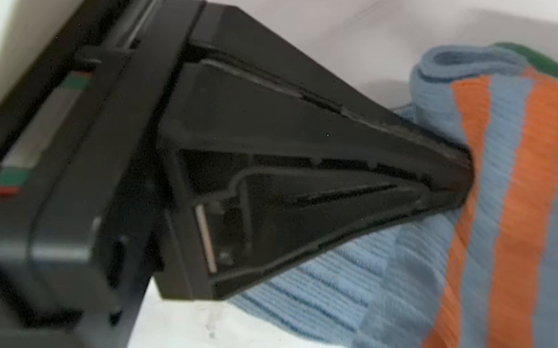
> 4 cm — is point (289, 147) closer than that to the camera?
no
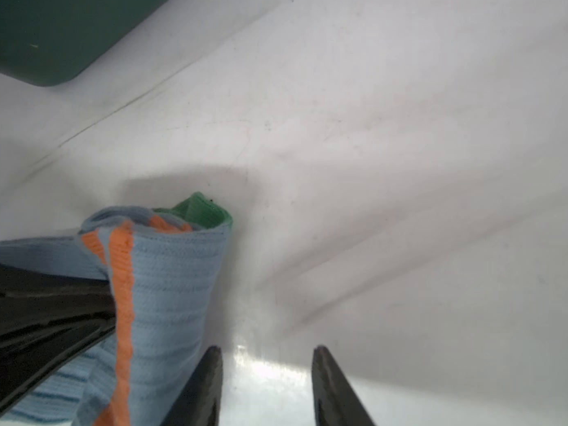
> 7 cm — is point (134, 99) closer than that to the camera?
no
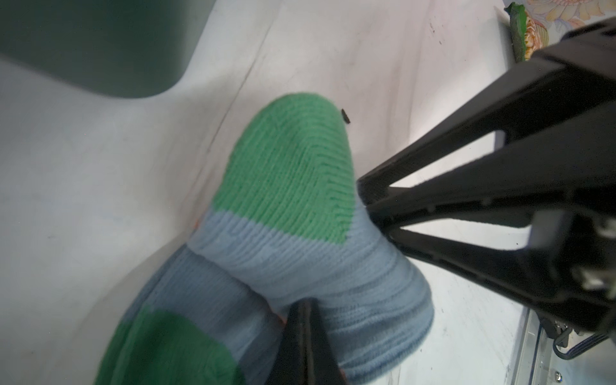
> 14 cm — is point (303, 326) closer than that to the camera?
yes
